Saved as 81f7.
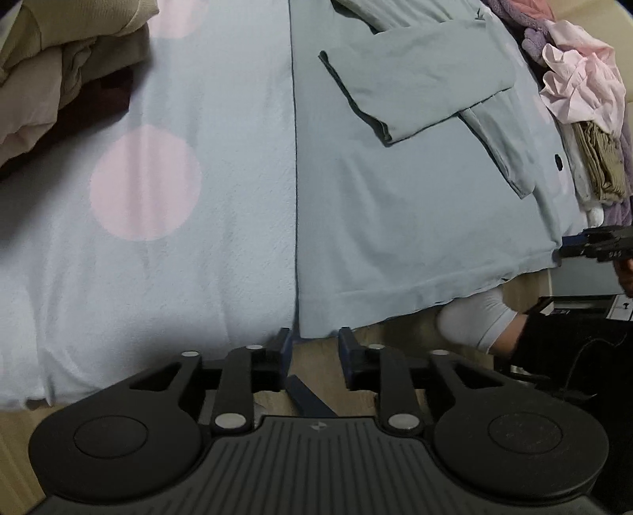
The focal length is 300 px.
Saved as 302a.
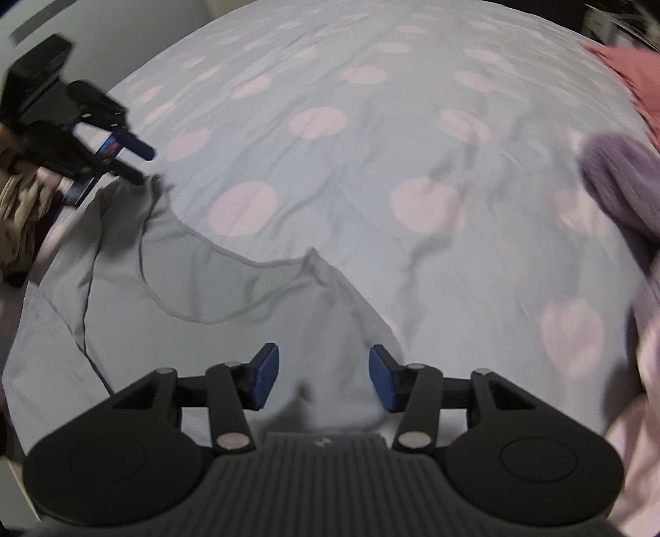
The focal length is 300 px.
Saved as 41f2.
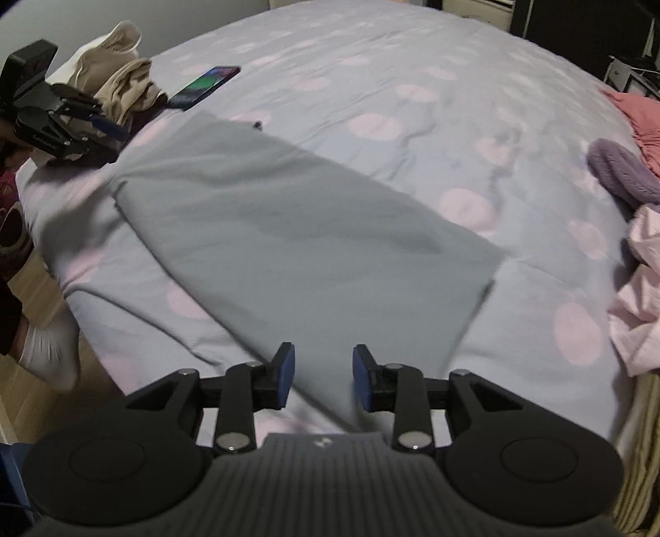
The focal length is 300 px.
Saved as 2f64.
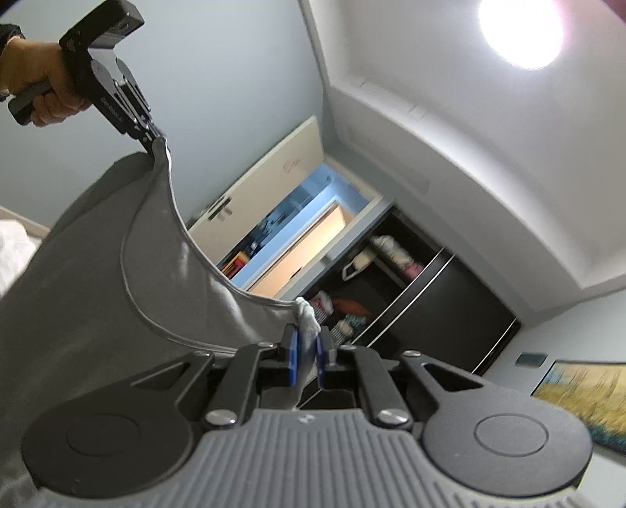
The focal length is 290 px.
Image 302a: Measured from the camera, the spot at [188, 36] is 82.2 cm away.
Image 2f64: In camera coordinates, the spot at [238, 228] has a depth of 286.2 cm.
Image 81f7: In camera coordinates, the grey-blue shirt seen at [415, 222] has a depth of 22.9 cm.
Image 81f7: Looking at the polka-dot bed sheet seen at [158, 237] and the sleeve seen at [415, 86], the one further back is the sleeve.
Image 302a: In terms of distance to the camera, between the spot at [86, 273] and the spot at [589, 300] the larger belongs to the spot at [86, 273].
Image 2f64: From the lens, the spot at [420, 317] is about 259.6 cm away.
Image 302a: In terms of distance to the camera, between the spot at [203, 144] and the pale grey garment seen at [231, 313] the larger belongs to the spot at [203, 144].
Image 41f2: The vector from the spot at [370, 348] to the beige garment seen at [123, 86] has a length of 55.3 cm.
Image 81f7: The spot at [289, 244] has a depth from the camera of 18.5 cm.
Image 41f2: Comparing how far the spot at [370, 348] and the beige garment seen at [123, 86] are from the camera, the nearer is the spot at [370, 348].
